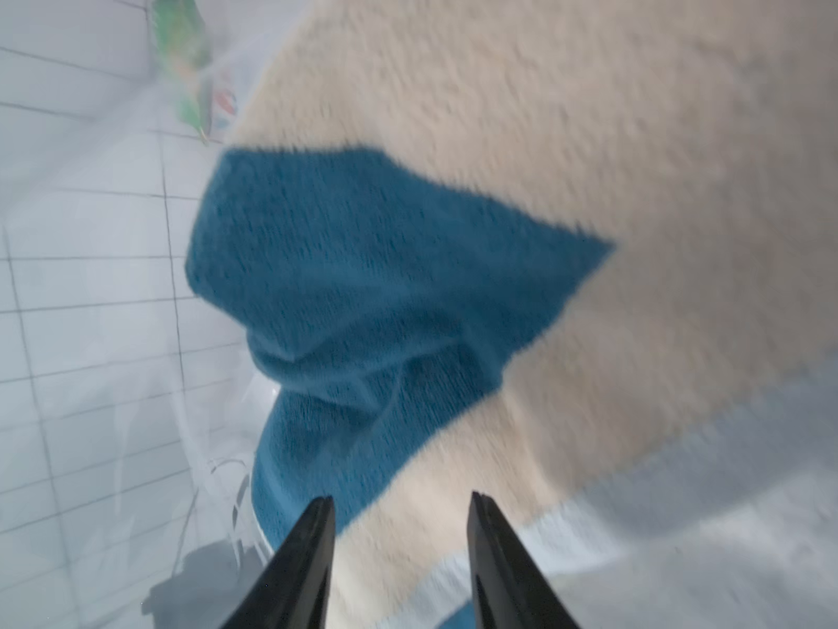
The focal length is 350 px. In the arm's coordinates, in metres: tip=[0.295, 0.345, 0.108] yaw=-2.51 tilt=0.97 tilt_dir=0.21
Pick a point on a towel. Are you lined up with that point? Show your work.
Towel: at (451, 160)
Spot straight below the gripper: (496, 468)
Gap right in the image ~ 0.010 m (measured in the arm's xy plane; from this camera angle, the point appears left of the landing spot)
Gap up in the image ~ 0.085 m
Image right, in the arm's axes = (cos(yaw), sin(yaw)) = (cos(-2.51), sin(-2.51)) = (-0.807, -0.590)
Image up, in the arm's axes = (-sin(yaw), cos(yaw)) = (0.590, -0.807)
Move = gap right * image right + gap up * image up = 0.010 * (-0.807, -0.590) + 0.085 * (0.590, -0.807) = (0.042, -0.074) m
Target = tip + move = (0.295, 0.345) + (0.042, -0.074) = (0.337, 0.271) m
Length of the move = sqrt(0.042**2 + (-0.074)**2) = 0.085 m
Lined up (within 0.02 m)? 0.085 >= 0.02, so no
